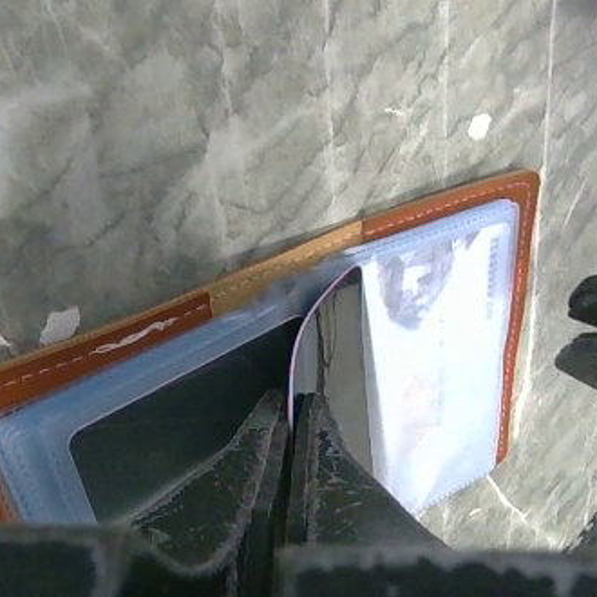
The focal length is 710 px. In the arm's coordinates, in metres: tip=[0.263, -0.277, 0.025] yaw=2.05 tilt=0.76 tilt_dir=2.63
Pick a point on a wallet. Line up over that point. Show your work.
Wallet: at (388, 319)
Going straight down, the gripper lands at: (290, 380)
Offset right in the picture ≈ 0.030 m
Offset up in the picture ≈ 0.004 m
Picture right, in the arm's axes = (cos(yaw), sin(yaw)) = (cos(2.05), sin(2.05)) = (-0.461, 0.887)
Picture up, in the arm's axes = (-sin(yaw), cos(yaw)) = (-0.887, -0.461)
Move = offset right · picture right + offset up · picture up = 0.030 · (-0.461, 0.887) + 0.004 · (-0.887, -0.461) = (-0.017, 0.025) m
Target = tip + move = (0.263, -0.277) + (-0.017, 0.025) = (0.246, -0.252) m
Distance to move = √((-0.017)² + 0.025²) = 0.030 m
Lined up to begin with (within 0.02 m)? 0.030 ≥ 0.02, so no
